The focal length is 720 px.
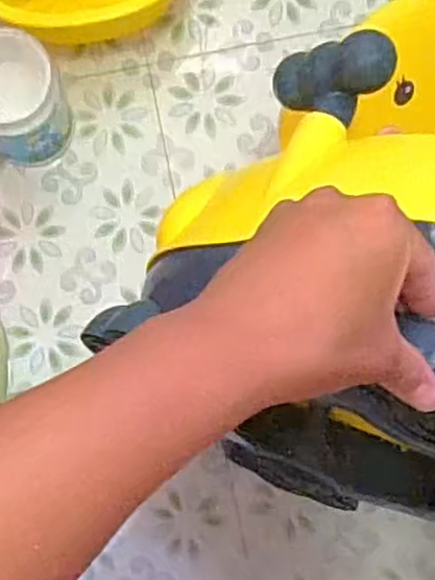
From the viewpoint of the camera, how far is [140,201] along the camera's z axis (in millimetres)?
720

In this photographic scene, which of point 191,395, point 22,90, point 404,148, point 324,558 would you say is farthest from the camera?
point 324,558

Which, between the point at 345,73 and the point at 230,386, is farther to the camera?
the point at 345,73

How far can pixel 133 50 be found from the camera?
2.420 ft

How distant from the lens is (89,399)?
23.6 cm

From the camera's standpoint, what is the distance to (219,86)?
73.8 cm

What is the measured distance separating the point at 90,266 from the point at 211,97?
0.691ft

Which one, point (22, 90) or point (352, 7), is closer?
point (22, 90)

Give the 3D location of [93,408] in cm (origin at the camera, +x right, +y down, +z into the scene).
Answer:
(-4.1, 3.9, 23.5)

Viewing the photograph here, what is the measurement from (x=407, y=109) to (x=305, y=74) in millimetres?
180

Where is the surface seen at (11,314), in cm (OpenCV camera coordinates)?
(-20.3, 2.4, 69.8)

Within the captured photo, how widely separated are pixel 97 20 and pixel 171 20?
76 millimetres

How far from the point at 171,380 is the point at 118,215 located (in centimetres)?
49.4

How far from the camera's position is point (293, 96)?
489mm

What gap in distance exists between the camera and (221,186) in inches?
20.37

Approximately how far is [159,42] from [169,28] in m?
0.018

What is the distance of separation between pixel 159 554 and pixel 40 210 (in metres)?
0.357

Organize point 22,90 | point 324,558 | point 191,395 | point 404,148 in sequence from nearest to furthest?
1. point 191,395
2. point 404,148
3. point 22,90
4. point 324,558

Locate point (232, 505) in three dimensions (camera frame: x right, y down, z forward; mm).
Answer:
(14, 208, 688)

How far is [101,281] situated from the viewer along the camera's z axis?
0.707 meters

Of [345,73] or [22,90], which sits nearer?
[345,73]

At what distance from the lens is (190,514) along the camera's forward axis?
68.5 centimetres

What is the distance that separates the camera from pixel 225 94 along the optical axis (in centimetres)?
73.7
